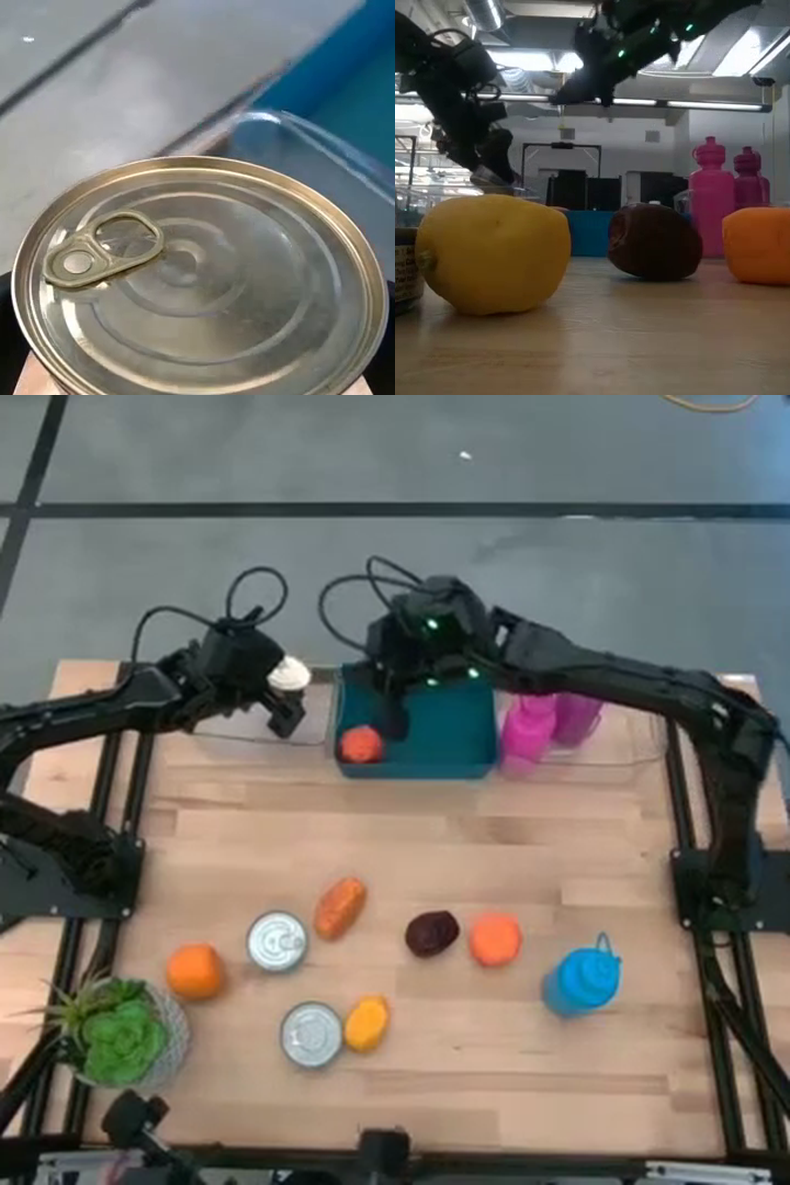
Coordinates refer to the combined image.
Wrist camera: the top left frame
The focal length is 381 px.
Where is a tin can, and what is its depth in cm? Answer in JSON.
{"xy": [200, 292], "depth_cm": 8.3}
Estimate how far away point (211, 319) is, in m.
0.079
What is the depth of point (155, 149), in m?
1.300
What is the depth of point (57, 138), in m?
1.376
